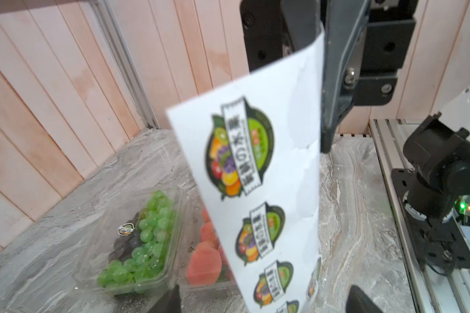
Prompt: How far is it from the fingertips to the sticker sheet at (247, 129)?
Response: Around 7.2 cm

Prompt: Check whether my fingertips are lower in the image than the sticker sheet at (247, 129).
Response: Yes

